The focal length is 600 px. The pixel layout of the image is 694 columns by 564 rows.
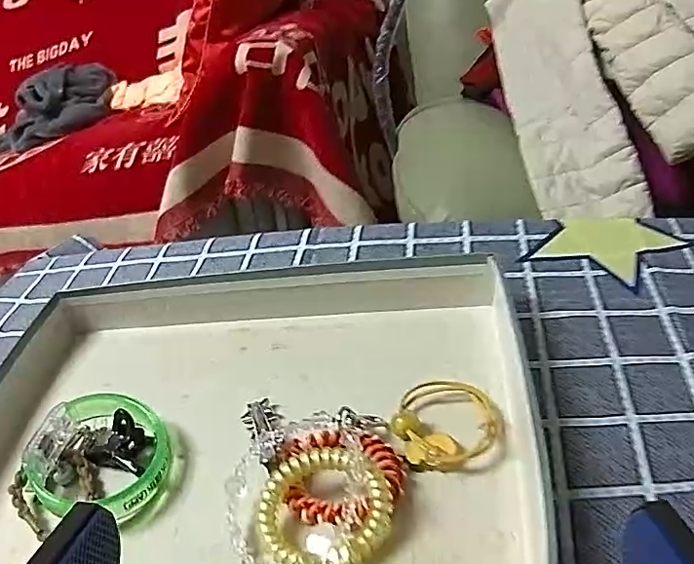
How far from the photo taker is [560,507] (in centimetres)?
22.7

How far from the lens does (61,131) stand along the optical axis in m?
1.235

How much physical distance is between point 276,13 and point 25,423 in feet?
3.600

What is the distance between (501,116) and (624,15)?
244 millimetres

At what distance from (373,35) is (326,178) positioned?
0.638 meters

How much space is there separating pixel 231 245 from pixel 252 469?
227mm

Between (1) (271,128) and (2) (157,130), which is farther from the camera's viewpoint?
(2) (157,130)

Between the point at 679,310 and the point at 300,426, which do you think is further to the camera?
the point at 679,310

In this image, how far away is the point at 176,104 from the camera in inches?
48.33

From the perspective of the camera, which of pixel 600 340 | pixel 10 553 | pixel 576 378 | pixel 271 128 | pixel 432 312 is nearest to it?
pixel 10 553

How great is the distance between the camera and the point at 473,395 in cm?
28.0

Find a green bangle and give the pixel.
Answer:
(108,458)

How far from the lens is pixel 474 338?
328 millimetres

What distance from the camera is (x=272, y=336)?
35.4 centimetres

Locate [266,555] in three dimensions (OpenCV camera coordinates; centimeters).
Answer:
(-3.4, 11.1, 22.6)

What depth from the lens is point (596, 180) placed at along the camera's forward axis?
1.904 feet

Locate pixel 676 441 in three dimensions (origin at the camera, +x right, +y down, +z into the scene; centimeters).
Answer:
(15.4, 7.2, 24.2)

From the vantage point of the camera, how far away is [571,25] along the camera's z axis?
62.5 centimetres
